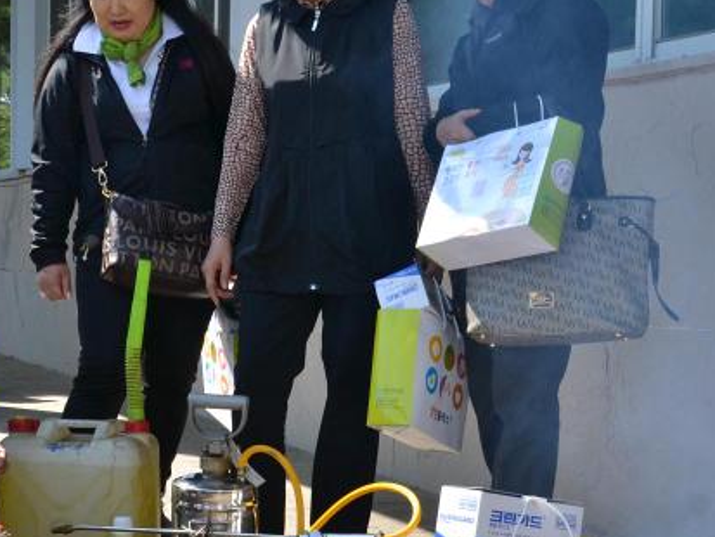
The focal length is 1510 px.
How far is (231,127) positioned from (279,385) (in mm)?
751

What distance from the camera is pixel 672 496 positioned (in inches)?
185

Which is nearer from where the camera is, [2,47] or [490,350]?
[490,350]

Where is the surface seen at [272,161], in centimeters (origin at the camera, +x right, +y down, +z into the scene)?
(-24, -30, 425)

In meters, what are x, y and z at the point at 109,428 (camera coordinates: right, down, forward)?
(-0.64, 0.42, 3.89)

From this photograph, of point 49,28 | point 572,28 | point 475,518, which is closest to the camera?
point 475,518

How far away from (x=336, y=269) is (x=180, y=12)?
905mm

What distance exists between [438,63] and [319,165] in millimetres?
2100

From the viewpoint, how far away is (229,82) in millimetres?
4485

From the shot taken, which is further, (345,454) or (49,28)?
(49,28)

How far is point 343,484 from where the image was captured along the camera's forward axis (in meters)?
4.28

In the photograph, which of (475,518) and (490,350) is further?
(490,350)

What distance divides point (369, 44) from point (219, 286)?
80 centimetres

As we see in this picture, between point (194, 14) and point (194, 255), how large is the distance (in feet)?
2.34

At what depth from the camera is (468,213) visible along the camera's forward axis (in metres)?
3.68

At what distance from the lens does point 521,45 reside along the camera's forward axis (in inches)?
154

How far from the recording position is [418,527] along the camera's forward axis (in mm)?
5262

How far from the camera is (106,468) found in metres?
3.79

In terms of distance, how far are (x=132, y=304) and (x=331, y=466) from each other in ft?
2.40

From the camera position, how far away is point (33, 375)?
33.7 feet

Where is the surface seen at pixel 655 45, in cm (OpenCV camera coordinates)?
(92, -69, 488)

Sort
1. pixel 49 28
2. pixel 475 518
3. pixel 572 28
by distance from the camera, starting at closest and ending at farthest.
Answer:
pixel 475 518, pixel 572 28, pixel 49 28

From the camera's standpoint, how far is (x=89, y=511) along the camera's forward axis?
3789 millimetres
